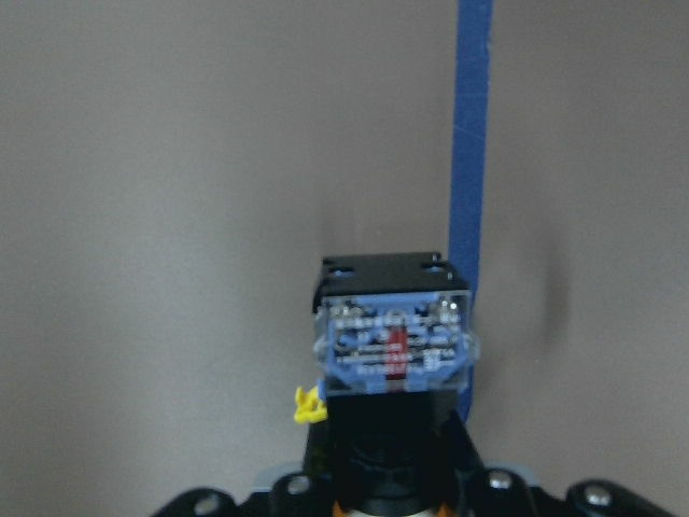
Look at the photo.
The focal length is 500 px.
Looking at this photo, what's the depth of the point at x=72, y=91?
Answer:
6.0 inches
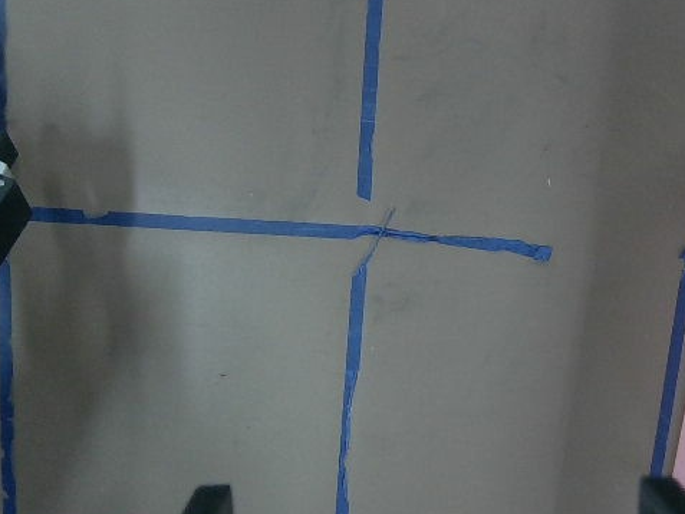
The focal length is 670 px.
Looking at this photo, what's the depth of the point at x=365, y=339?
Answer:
18.7 inches
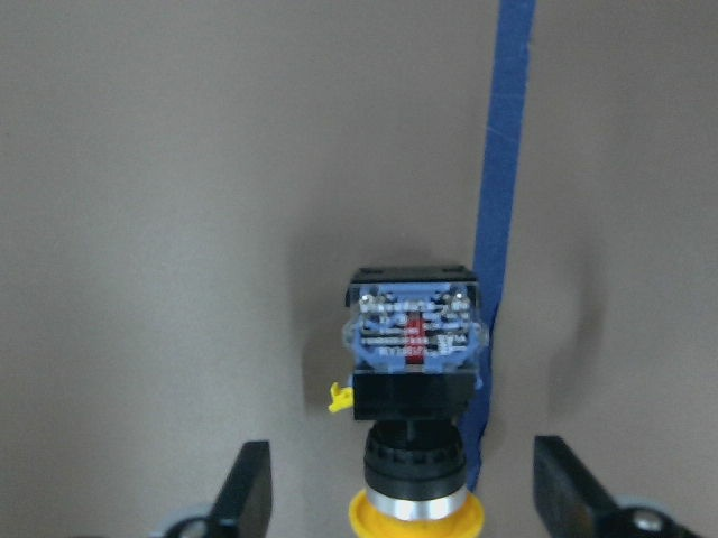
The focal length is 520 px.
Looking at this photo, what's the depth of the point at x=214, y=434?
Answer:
6.8 inches
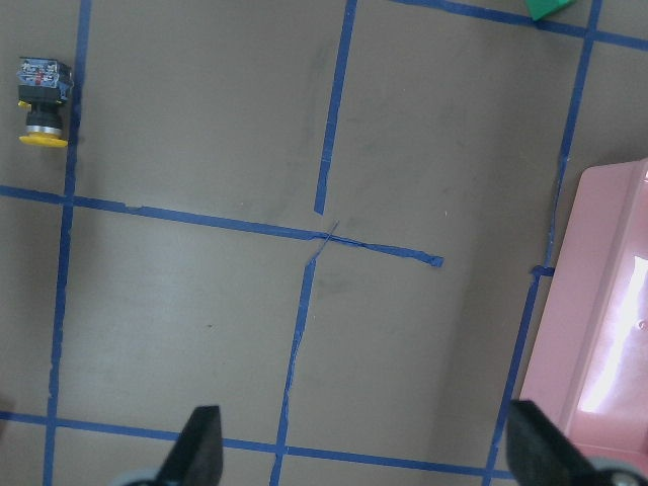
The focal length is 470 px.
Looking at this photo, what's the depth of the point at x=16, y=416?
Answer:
19.3 inches
